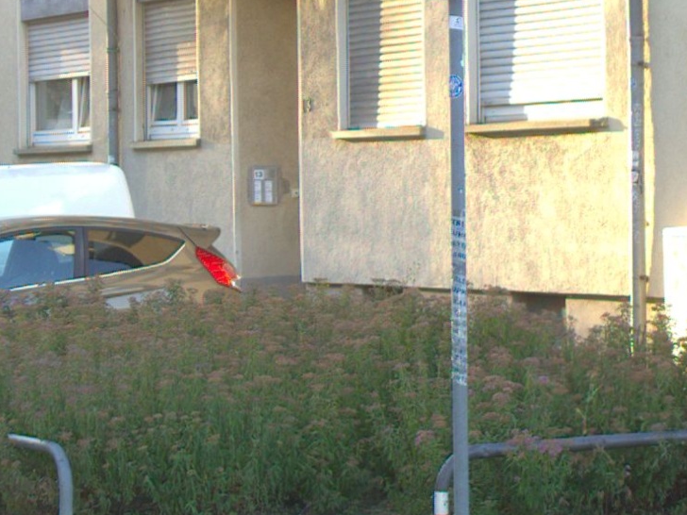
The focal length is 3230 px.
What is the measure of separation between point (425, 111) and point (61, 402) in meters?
11.1

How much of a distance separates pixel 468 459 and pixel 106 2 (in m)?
18.5

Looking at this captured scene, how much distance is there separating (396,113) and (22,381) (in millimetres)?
10908

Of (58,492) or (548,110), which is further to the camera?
(548,110)

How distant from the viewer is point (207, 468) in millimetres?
14783

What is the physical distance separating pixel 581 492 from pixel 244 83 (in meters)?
15.0

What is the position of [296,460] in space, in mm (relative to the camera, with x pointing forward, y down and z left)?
(15140, 945, 218)

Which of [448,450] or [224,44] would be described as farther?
[224,44]

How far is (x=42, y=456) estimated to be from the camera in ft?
49.7

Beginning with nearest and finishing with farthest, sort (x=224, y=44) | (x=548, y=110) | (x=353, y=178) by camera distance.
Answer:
(x=548, y=110)
(x=353, y=178)
(x=224, y=44)

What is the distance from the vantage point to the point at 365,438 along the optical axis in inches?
614

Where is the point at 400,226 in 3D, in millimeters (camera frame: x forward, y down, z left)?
(26114, -244, -462)

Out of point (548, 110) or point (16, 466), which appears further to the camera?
point (548, 110)

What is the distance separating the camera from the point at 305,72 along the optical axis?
28779mm

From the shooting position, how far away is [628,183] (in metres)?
22.9

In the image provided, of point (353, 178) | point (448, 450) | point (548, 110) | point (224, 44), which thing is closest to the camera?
point (448, 450)

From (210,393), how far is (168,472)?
0.46m

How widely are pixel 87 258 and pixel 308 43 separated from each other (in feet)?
20.3

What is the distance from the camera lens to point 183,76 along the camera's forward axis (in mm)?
30687

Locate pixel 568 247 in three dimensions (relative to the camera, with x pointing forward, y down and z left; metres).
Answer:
(23.74, -0.07, -1.64)

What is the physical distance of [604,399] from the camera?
50.5ft

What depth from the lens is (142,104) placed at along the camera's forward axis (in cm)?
3101

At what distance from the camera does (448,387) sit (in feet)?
49.6
